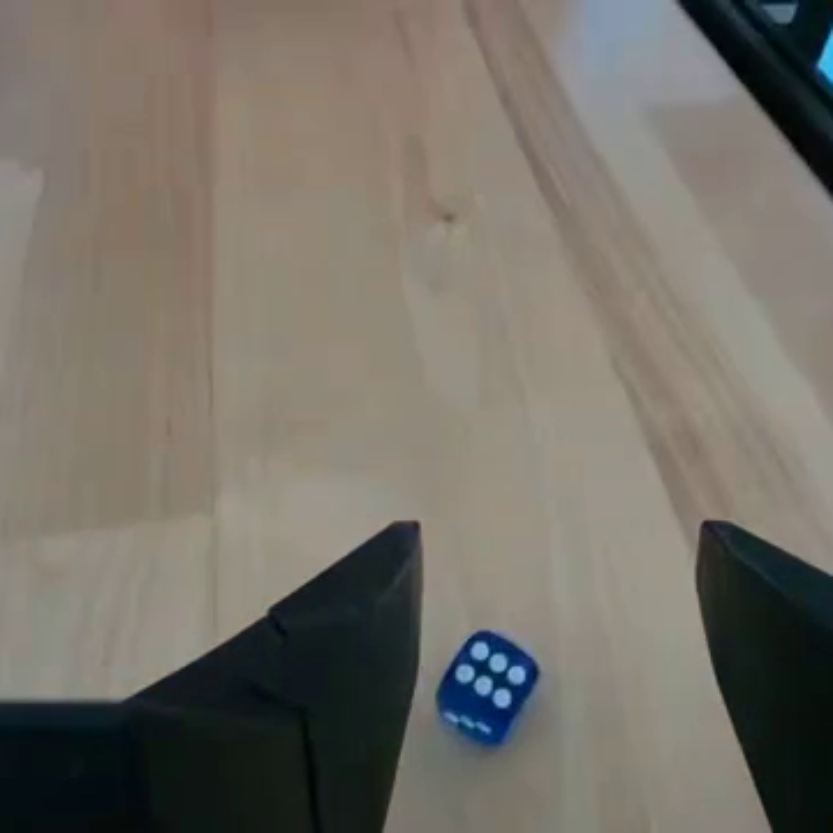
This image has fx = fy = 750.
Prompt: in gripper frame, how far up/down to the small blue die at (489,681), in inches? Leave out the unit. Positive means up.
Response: -1.1

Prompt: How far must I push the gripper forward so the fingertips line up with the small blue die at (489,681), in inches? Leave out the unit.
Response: 0.3

